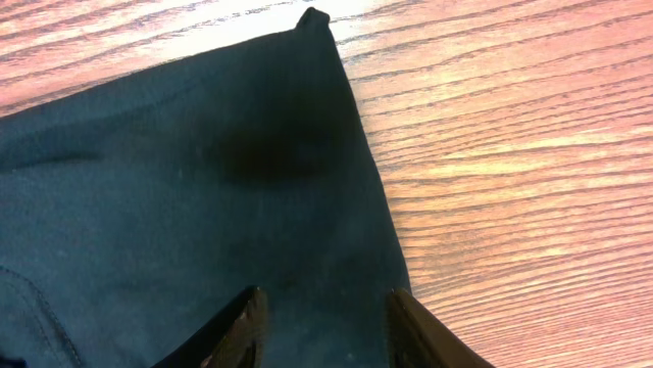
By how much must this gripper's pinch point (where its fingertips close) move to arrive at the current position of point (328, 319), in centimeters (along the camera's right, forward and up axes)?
(0.3, 9.9, -4.5)

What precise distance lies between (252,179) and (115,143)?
0.067m

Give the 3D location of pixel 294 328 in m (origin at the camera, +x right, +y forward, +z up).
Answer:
(-0.017, 0.193, -0.085)

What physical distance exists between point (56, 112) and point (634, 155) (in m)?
0.300

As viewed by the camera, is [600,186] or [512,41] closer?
[512,41]

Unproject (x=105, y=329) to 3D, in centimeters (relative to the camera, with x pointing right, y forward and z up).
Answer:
(-12.2, 18.4, -8.2)

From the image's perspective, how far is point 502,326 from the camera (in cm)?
20.5

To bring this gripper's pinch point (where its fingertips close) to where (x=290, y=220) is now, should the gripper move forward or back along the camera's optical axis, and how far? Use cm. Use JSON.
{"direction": "forward", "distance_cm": 8.1}

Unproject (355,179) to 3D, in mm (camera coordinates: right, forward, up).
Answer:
(17, 172, 2)

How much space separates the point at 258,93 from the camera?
0.156m

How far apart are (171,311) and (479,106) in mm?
199

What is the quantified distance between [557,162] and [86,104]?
242mm

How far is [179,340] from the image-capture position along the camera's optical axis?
0.189m

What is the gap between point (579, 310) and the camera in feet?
0.681

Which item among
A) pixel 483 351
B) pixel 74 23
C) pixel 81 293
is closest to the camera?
pixel 74 23

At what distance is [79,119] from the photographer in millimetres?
153

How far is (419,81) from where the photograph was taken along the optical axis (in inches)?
6.45

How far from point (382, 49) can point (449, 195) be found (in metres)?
0.085

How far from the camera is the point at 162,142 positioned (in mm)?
159

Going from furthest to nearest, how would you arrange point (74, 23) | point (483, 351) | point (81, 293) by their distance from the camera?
point (483, 351), point (81, 293), point (74, 23)

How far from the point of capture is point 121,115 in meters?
0.154

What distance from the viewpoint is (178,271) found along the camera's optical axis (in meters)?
0.178

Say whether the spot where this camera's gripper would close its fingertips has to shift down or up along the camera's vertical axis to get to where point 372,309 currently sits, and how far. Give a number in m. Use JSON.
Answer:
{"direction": "down", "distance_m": 0.039}

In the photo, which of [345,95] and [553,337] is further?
[553,337]

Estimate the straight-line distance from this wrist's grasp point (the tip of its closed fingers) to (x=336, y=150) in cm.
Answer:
8.8

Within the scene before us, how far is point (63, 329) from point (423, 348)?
0.208 m
